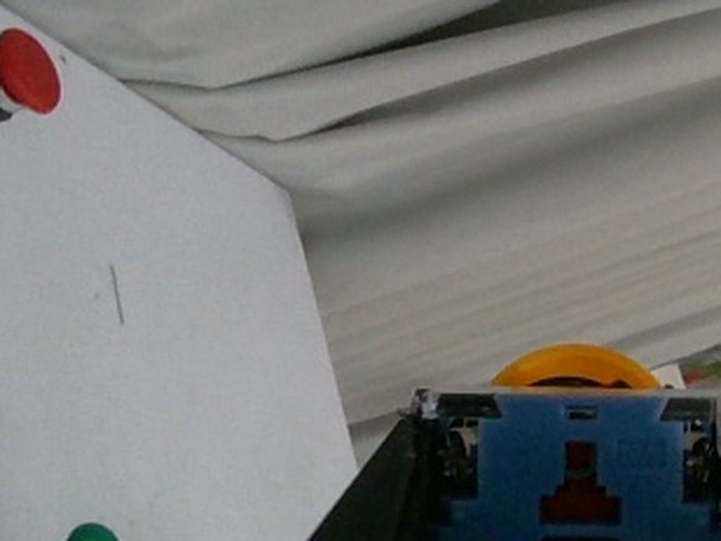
depth diff pixel (291,263) - pixel (668,396) (centimetres): 83.8
depth diff pixel (303,176) - pixel (99,277) (centimetres): 27.4
depth diff pixel (389,242) - pixel (139,403) (centimetres): 40.2
pixel (26,422) depth from viewpoint (centimetres): 47.5
distance from pixel (668,396) to pixel (26,422) (centimetres): 43.2
